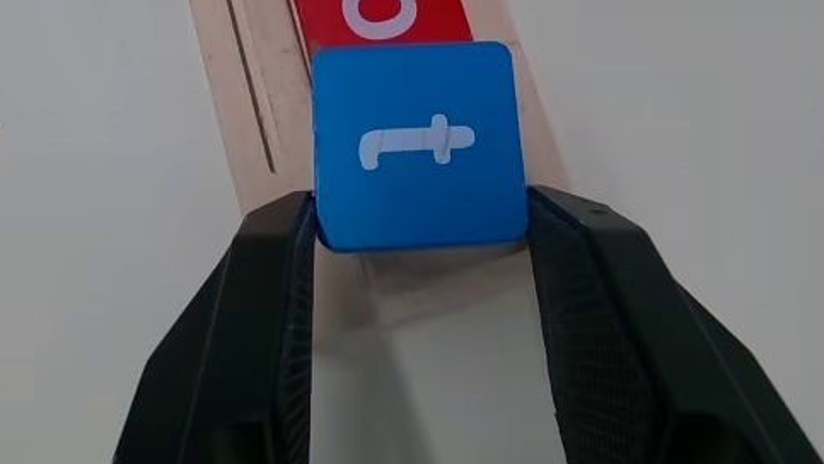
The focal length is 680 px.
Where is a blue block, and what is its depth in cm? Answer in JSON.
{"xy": [420, 169], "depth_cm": 9.5}
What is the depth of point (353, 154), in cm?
9.6
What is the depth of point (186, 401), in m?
0.062
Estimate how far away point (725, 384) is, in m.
0.061
